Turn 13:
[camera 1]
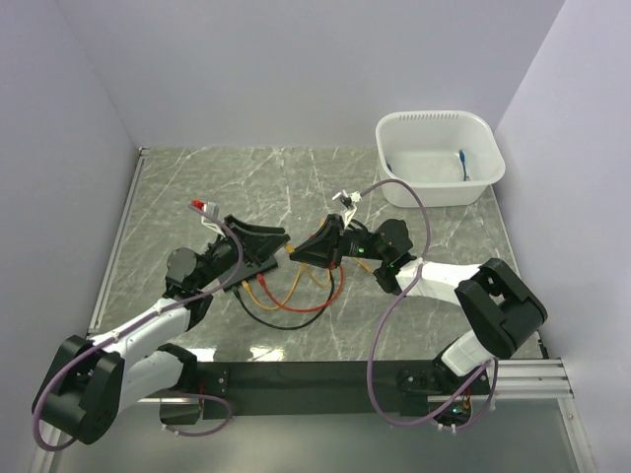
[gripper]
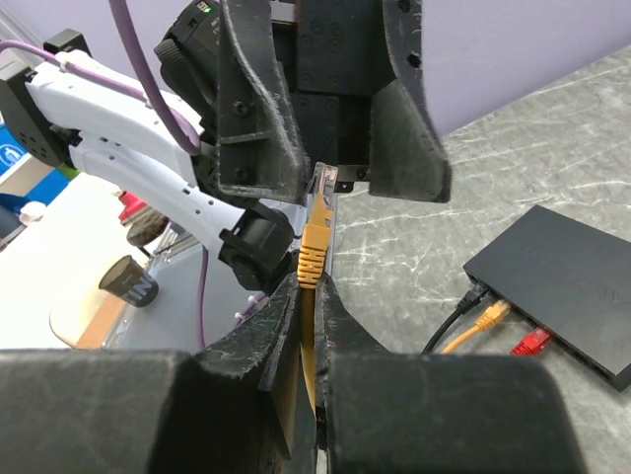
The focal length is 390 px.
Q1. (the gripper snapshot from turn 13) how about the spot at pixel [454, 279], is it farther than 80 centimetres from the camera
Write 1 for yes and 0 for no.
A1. 0

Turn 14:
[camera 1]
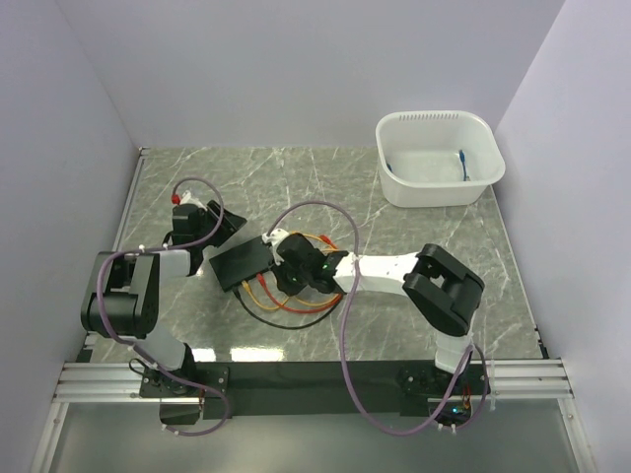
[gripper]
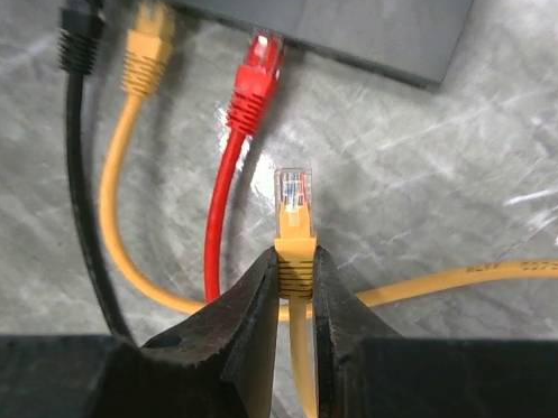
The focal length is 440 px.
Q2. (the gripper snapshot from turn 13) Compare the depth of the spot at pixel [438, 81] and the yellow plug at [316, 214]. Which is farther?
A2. spot at pixel [438, 81]

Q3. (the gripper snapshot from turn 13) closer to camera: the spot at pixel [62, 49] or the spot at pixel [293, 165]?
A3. spot at pixel [293, 165]

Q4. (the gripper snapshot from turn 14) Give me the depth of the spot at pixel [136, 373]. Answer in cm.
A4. 4.1

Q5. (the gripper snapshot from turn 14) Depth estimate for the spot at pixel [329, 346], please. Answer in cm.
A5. 7.3

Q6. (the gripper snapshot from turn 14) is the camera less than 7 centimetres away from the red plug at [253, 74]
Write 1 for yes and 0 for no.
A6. 0

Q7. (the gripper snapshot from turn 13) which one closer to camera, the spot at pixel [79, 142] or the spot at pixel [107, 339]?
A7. spot at pixel [79, 142]

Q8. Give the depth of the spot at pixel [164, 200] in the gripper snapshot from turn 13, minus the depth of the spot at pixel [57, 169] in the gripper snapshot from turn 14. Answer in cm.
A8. 24.3

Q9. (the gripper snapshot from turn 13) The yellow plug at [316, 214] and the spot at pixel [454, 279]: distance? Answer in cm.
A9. 32.3

